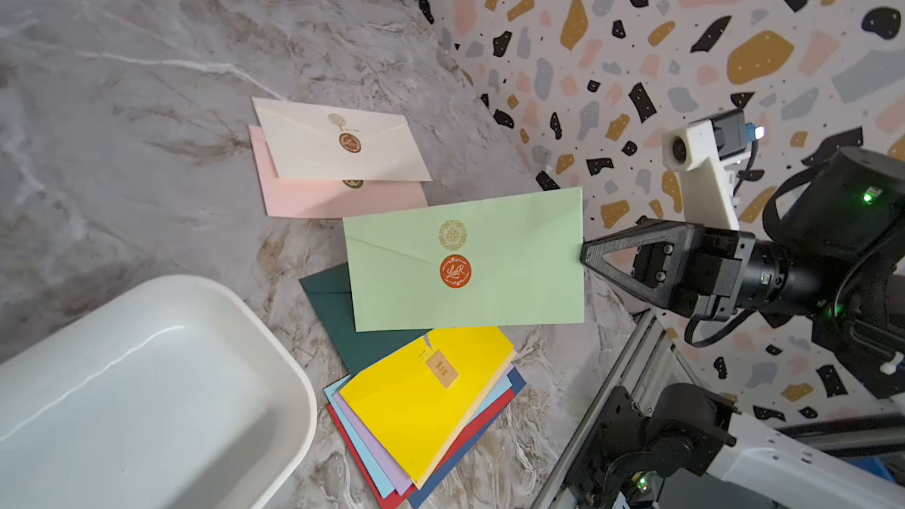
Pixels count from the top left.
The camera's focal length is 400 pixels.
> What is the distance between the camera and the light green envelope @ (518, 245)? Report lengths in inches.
Somewhere near 13.0 in.
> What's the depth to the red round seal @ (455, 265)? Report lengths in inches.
I'd say 13.3 in.
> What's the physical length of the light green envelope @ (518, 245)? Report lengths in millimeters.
I'd say 191 mm.
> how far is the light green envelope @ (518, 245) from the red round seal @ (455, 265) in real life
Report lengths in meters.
They're about 0.054 m apart.
